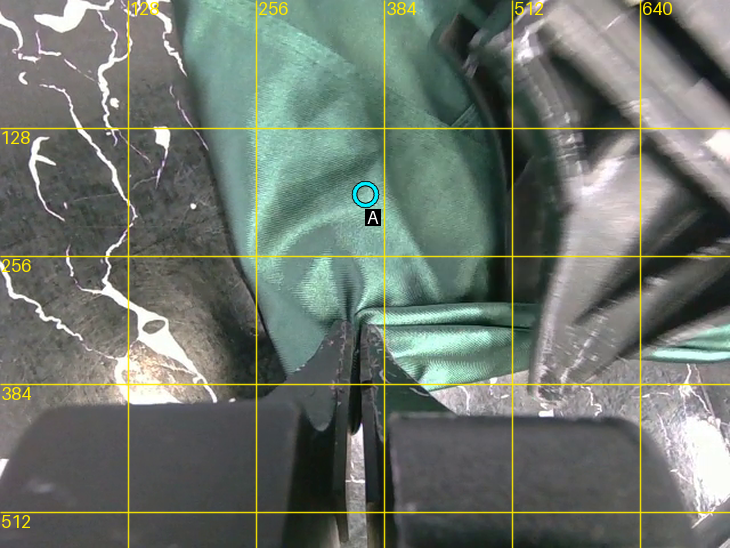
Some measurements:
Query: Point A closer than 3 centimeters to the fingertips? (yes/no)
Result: no
